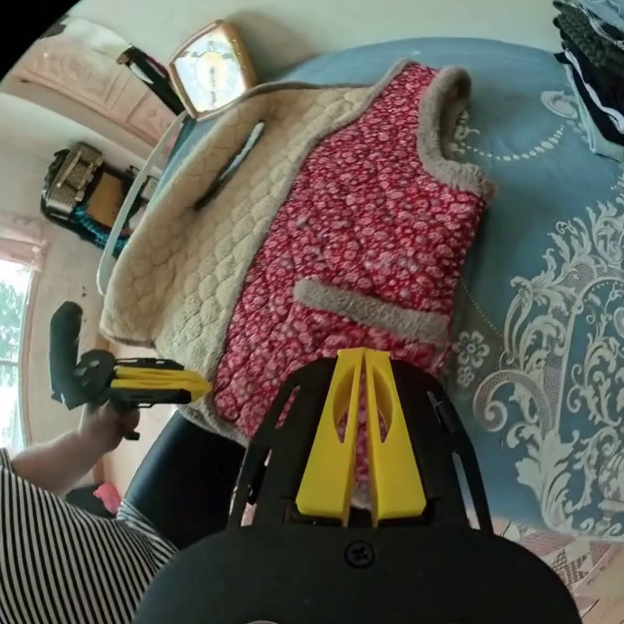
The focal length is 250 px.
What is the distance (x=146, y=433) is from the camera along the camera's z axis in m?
1.590

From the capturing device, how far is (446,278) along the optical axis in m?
0.230

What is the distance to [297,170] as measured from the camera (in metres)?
0.407

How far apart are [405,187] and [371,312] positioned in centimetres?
17.2

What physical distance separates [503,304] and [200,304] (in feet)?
1.575

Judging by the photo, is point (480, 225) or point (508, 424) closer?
point (508, 424)

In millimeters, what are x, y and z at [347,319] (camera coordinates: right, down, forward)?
(35, 7, 253)

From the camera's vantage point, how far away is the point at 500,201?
249 mm

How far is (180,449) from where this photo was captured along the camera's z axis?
1.239 ft

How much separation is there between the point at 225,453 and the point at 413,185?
0.496 m

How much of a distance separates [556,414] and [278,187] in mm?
528

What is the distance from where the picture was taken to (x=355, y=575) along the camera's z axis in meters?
0.032

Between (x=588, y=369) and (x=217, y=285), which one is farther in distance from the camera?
(x=217, y=285)

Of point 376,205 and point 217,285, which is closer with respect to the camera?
point 376,205

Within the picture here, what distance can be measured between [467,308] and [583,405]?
6.62 inches

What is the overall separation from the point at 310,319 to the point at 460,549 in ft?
0.835

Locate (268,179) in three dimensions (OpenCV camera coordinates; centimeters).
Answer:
(-9.2, -25.8, 47.0)

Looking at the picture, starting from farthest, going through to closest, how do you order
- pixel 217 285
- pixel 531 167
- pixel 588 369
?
1. pixel 217 285
2. pixel 531 167
3. pixel 588 369

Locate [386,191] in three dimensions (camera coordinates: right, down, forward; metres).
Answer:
(0.088, -0.157, 0.300)

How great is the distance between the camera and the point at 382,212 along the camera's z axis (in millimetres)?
292

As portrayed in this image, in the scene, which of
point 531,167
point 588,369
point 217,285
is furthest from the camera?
point 217,285

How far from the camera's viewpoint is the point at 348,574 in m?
0.032

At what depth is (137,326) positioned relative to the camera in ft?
1.738
